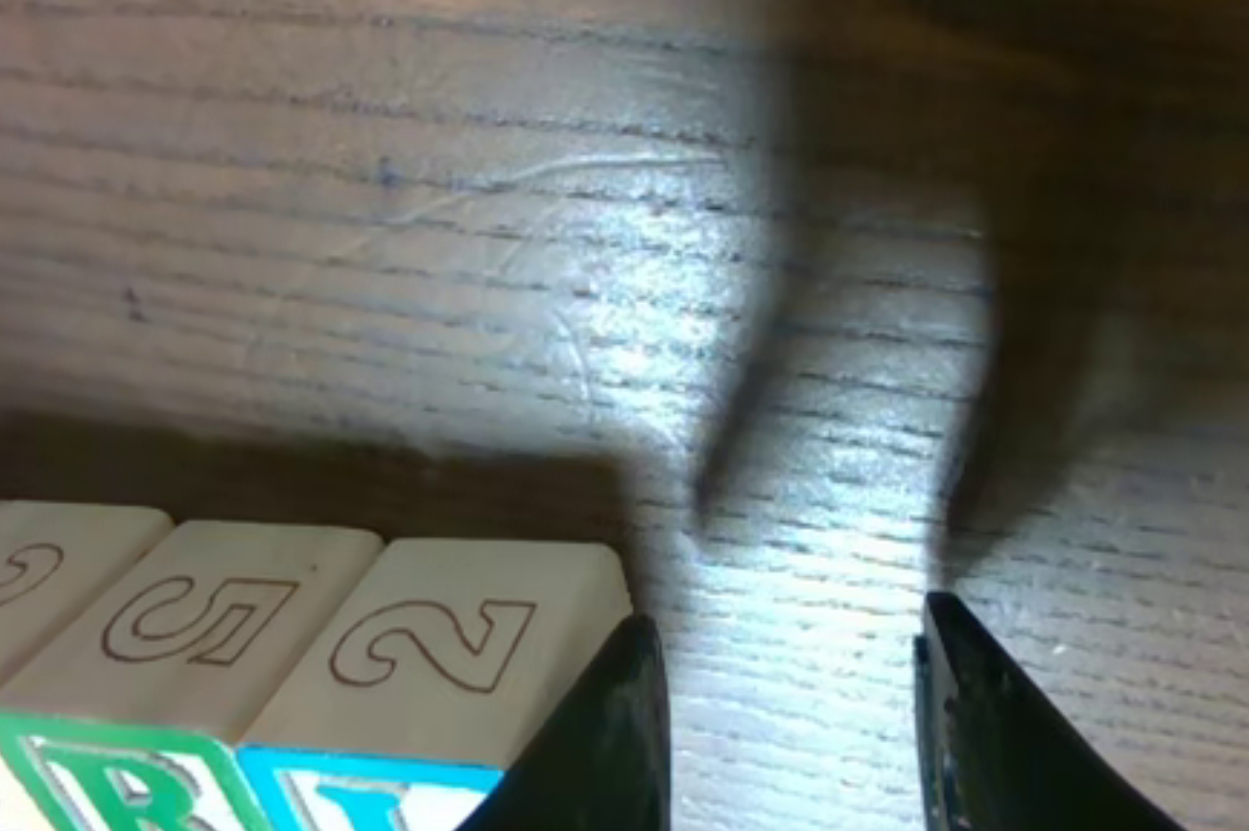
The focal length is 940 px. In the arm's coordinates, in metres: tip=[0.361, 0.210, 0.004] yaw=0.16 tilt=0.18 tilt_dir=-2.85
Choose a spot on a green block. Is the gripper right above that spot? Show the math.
Green block: at (136, 789)
Where the gripper would land: (786, 590)
Error right in the image ~ -0.062 m
Error up in the image ~ -0.010 m
Image right, in the arm's axes = (cos(yaw), sin(yaw)) = (cos(0.16), sin(0.16)) = (0.987, 0.159)
Image up, in the arm's axes = (-sin(yaw), cos(yaw)) = (-0.159, 0.987)
Move = error right * image right + error up * image up = -0.062 * (0.987, 0.159) + (-0.010) * (-0.159, 0.987) = (-0.060, -0.020) m
Target = tip + move = (0.361, 0.210) + (-0.060, -0.020) = (0.301, 0.190) m
Distance to move = sqrt((-0.060)**2 + (-0.020)**2) = 0.063 m
Lined up (within 0.02 m)? 0.063 >= 0.02, so no
